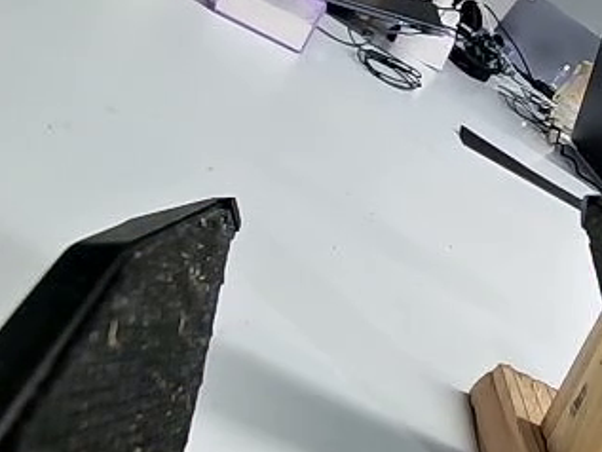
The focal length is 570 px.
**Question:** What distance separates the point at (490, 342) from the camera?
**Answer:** 0.324 m

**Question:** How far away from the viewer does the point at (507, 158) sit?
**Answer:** 0.704 m

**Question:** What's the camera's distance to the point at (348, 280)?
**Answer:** 0.302 m

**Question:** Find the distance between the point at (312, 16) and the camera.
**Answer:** 0.563 m

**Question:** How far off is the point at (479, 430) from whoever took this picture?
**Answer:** 0.255 m

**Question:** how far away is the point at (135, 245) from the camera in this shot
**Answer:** 0.077 m

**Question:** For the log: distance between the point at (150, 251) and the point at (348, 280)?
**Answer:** 0.230 m

